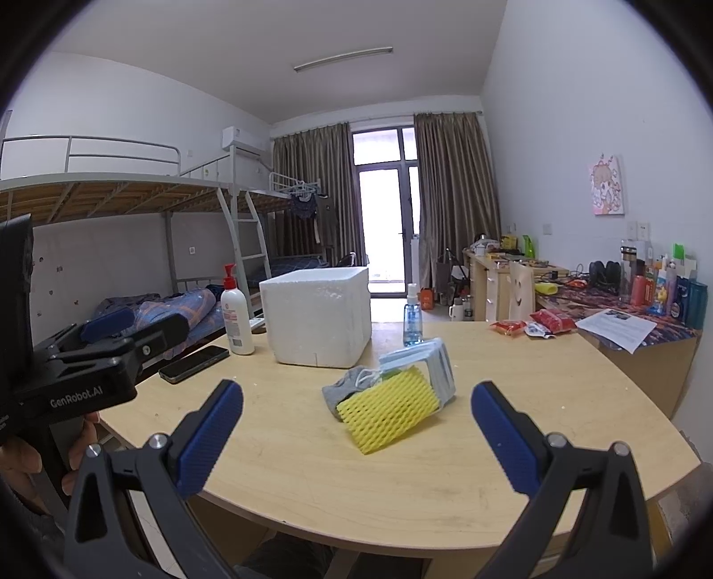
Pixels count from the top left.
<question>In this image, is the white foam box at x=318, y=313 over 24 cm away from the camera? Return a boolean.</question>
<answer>True</answer>
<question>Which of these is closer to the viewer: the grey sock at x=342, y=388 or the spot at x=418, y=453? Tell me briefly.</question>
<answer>Should be the spot at x=418, y=453.</answer>
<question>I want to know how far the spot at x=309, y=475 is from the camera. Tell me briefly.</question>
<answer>24.2 cm or so.</answer>
